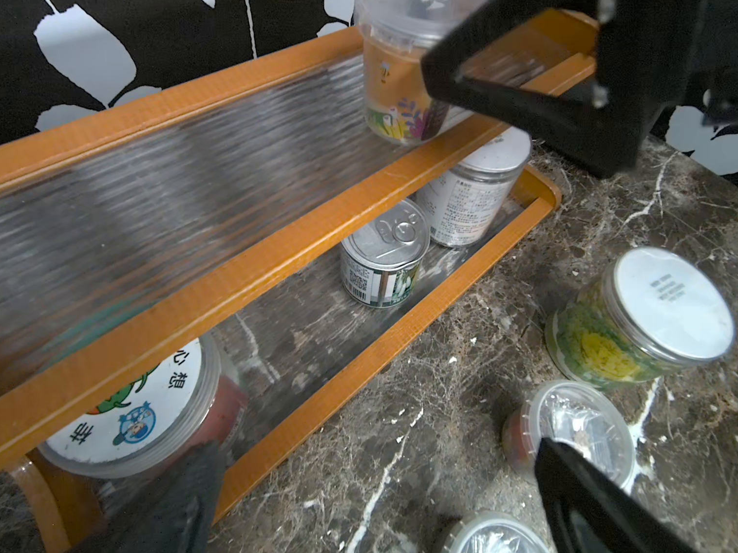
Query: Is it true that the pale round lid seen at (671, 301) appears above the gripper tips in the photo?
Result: Yes
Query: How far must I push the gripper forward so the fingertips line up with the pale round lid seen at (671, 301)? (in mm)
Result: Roughly 137 mm
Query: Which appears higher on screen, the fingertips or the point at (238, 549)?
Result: The fingertips
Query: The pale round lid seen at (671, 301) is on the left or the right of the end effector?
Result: Right
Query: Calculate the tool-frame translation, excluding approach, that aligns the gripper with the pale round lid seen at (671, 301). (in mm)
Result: Right by 209 mm, then down by 36 mm
